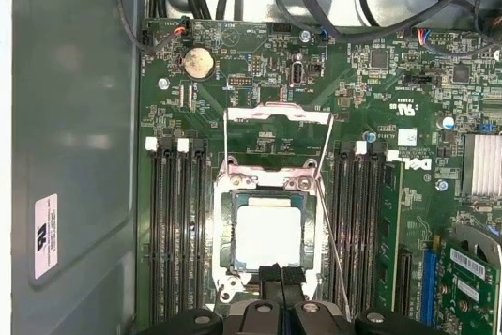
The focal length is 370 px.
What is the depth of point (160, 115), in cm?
25.6
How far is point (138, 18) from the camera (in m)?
0.249
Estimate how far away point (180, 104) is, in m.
0.256
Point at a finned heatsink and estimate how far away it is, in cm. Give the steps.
Location: (499, 163)
Edge pixels: (498, 196), (500, 135)
Span in pixels = √((500 − 498)² + (196 − 135)²) = 61 px
True span ≈ 4.3 cm
Distance = focal length × true span ÷ span in pixels = 370 × 4.3 ÷ 61 = 26.1 cm
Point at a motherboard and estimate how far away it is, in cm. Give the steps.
Location: (383, 160)
Edge pixels: (342, 305), (360, 45)
Span in pixels = √((360 − 342)² + (305 − 45)²) = 261 px
True span ≈ 18.3 cm
Distance = focal length × true span ÷ span in pixels = 370 × 18.3 ÷ 261 = 25.9 cm
